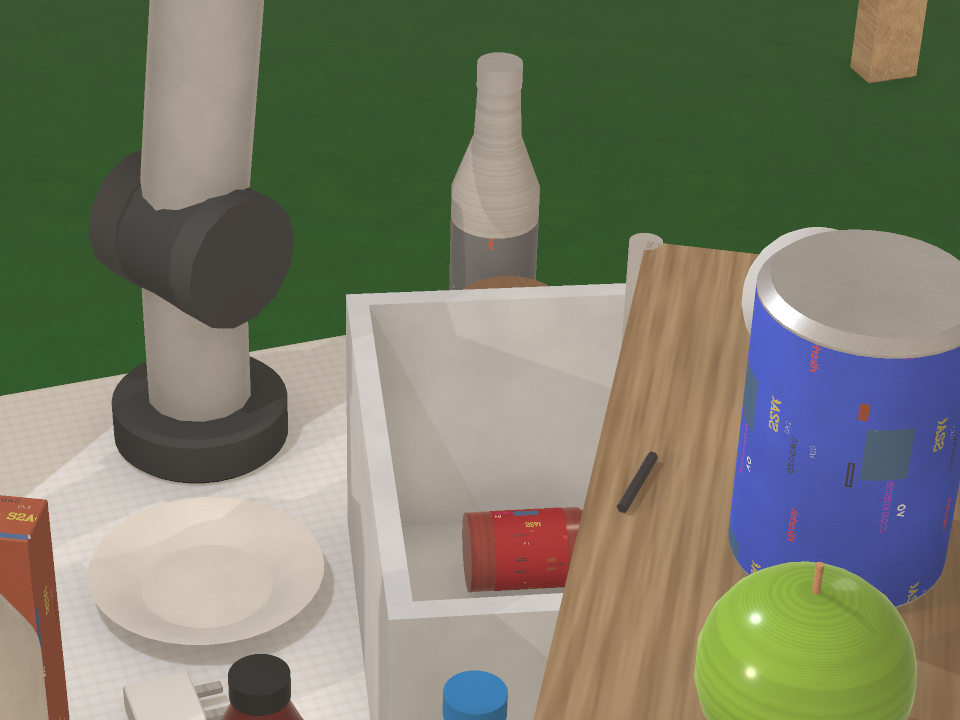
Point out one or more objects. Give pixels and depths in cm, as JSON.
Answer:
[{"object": "plate", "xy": [205, 570], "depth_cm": 135.7}, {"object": "bottle", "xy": [518, 548], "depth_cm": 132.0}]

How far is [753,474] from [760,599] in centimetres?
8.2

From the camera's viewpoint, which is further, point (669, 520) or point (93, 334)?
point (93, 334)

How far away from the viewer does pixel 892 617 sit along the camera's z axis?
2.136 ft

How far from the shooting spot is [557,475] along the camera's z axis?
1.392 m

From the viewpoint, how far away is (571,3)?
3872 mm

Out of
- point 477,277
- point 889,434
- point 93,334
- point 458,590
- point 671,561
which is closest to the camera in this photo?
point 889,434

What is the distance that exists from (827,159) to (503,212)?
201.9 centimetres

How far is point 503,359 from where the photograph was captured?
1339mm

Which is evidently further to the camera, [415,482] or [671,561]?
[415,482]

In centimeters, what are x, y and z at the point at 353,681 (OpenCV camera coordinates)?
(-7.3, 18.7, 128.2)

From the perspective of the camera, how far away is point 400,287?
10.048ft

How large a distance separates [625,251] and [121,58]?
99.3 centimetres

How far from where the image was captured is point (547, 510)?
1340mm

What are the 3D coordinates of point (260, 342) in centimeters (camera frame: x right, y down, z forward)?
(-29.2, -2.3, 293.6)

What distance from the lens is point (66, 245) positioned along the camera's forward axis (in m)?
3.133

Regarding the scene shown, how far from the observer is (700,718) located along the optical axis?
690 mm

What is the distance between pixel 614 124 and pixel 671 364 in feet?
8.737
